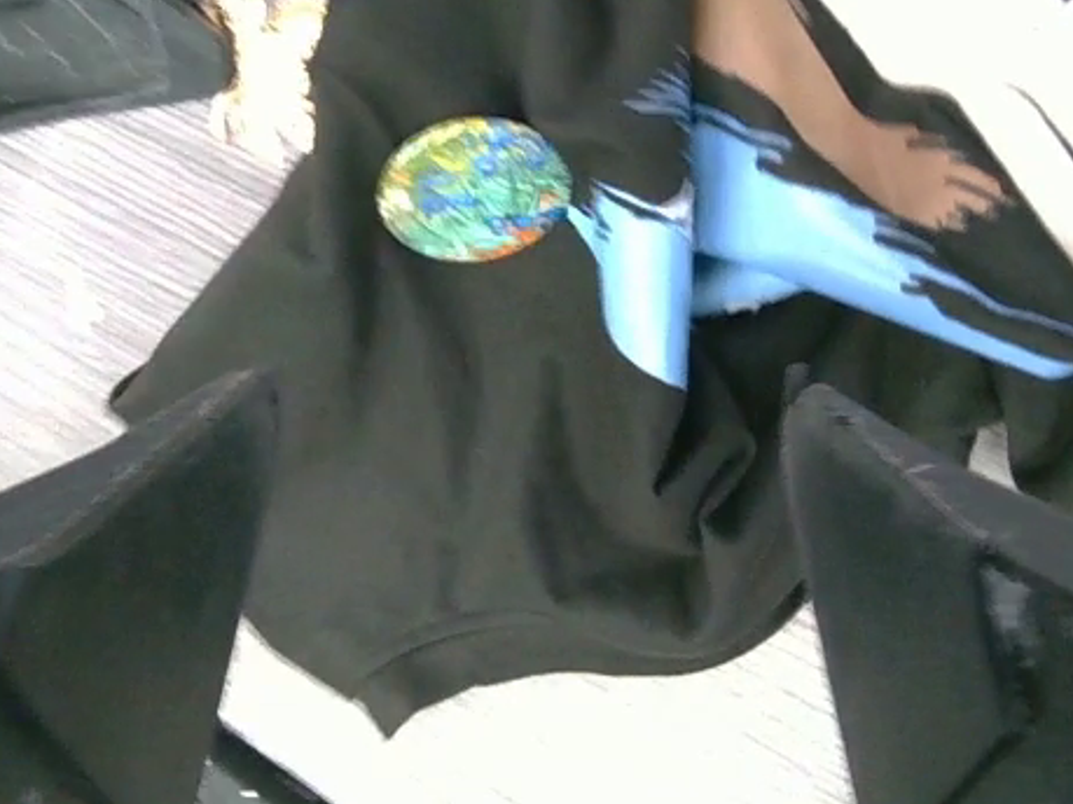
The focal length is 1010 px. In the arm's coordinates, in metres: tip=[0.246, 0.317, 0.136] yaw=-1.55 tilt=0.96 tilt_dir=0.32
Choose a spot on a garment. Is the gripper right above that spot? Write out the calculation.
Garment: at (529, 527)
Going straight down, the gripper lands at: (680, 376)
Offset right in the image ≈ -0.037 m
Offset up in the image ≈ -0.036 m
Image right, in the arm's axes = (cos(yaw), sin(yaw)) = (cos(-1.55), sin(-1.55)) = (0.021, -1.000)
Image up, in the arm's axes = (-sin(yaw), cos(yaw)) = (1.000, 0.021)
Move = offset right × image right + offset up × image up = -0.037 × (0.021, -1.000) + (-0.036) × (1.000, 0.021) = (-0.037, 0.036) m
Goal = tip + move = (0.246, 0.317) + (-0.037, 0.036) = (0.209, 0.353) m
Length of the move = √((-0.037)² + 0.036²) = 0.052 m
Lined up (within 0.02 m)? 0.052 ≥ 0.02, so no
